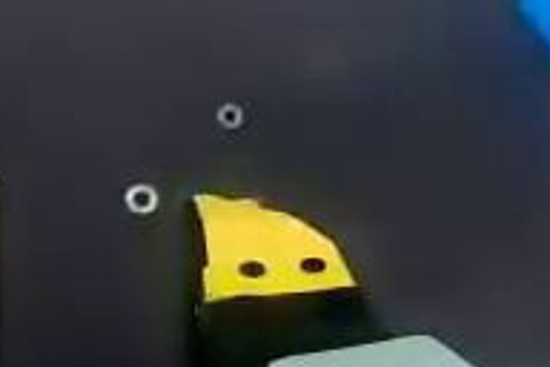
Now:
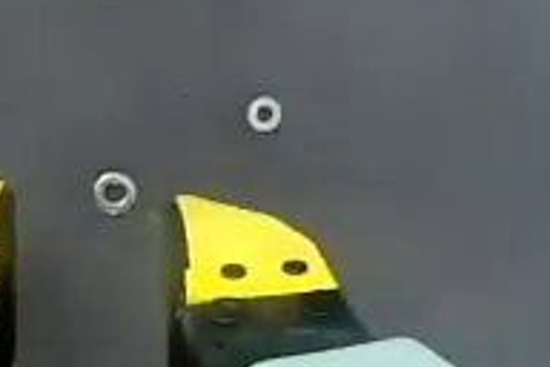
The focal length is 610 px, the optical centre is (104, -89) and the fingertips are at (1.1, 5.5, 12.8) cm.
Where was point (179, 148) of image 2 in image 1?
[179, 154]
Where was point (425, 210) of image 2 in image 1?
[386, 158]
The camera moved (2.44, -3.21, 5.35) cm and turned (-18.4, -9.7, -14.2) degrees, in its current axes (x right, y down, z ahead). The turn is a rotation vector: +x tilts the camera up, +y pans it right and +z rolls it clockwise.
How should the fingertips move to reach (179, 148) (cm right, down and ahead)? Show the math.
In image 1: (179, 154)
Lens distortion: large, but it mostly cancels out here
With the camera's turn undone = (179, 154) rotated by (18.4, 9.7, 14.2) degrees = (241, -26)
Disparity in y = -26 − 148 = -174 px
Pixels from centre = -26 − (-89) = 63 px
Depth = (focal length × move down − pixels from centre × move ahead) ÷ disparity = (610 × (-3.21) − 63 × 5.35) ÷ (-174) = (-1958.1 − 337.05) ÷ (-174) = -2295.15 ÷ (-174) = 13.2 cm
Right of the camera ≈ 1.7 cm
Down from the camera ≈ 5.4 cm
Offset = (right, down, depth) − fingertips = (1.7, 5.4, 13.2) − (1.1, 5.5, 12.8) = (0.6, -0.1, 0.4) cm
Is that point where the fingertips would close? yes
